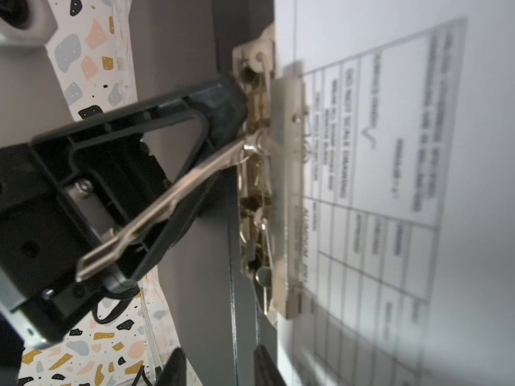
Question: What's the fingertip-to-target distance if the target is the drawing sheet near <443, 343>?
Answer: 0.068 m

